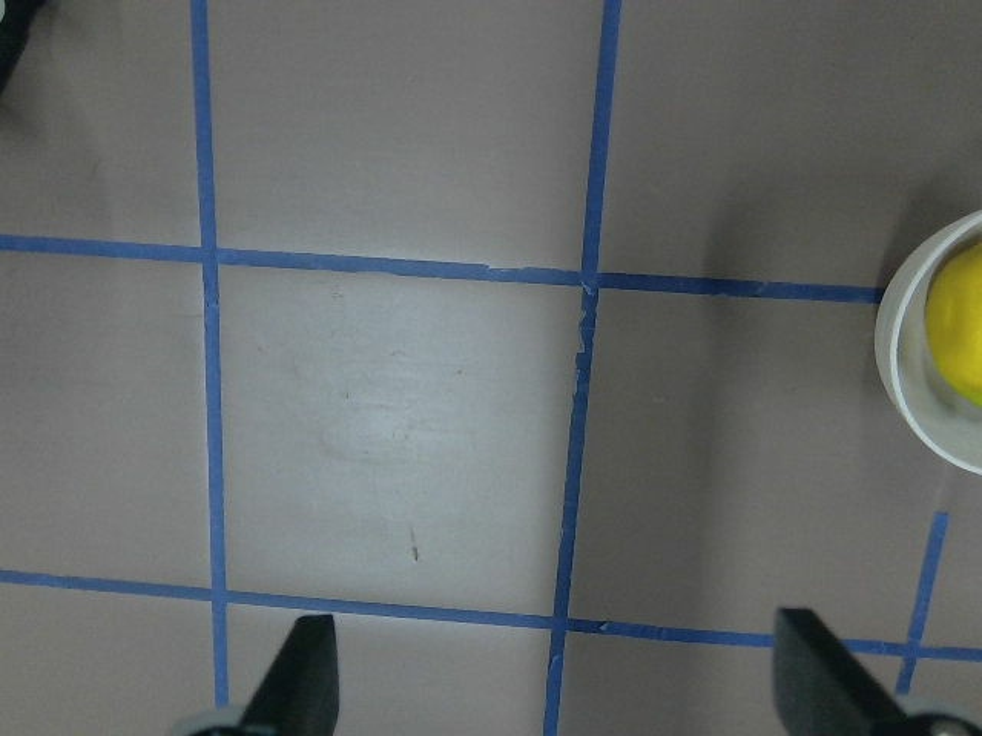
Please state the horizontal and vertical adjustment that aligns the gripper's axis with the lemon located at (953, 313). [mm] No need to be exact. 241 mm to the right, then 62 mm up.
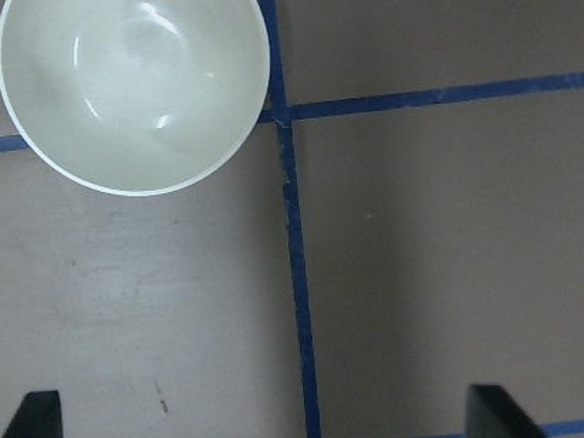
Please state the horizontal and vertical adjustment that aligns the gripper's axis with the bowl located at (134, 61). [mm] No need to be exact. 63 mm to the left, then 93 mm up.
